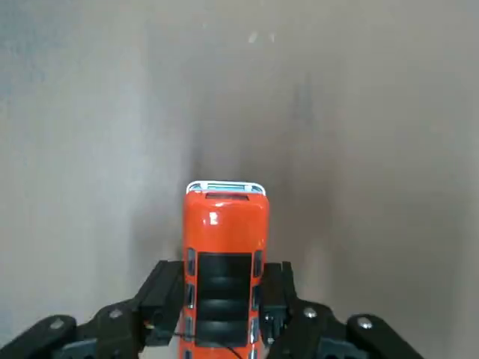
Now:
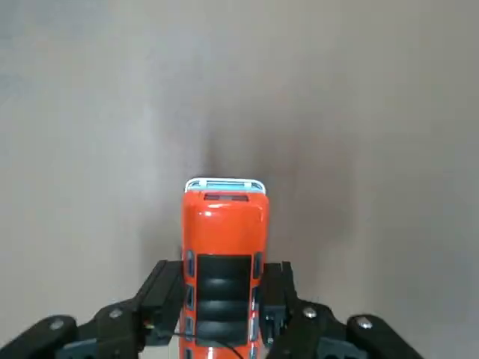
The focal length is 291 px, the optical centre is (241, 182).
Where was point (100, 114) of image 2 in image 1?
out of view
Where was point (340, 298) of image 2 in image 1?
out of view
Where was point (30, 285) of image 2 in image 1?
out of view
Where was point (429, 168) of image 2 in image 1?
out of view
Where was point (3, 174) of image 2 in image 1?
out of view
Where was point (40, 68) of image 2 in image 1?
out of view
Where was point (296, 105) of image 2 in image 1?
out of view
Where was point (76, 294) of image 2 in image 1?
out of view
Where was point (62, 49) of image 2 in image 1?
out of view
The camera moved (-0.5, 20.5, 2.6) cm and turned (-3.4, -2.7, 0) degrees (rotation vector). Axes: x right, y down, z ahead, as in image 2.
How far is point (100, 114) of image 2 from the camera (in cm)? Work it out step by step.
Match in image 1: out of view, so can't triangulate
Estimated depth ≈ 18.0 cm
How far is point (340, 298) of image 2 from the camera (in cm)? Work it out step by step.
Match in image 1: out of view, so can't triangulate
Estimated depth ≈ 20.8 cm
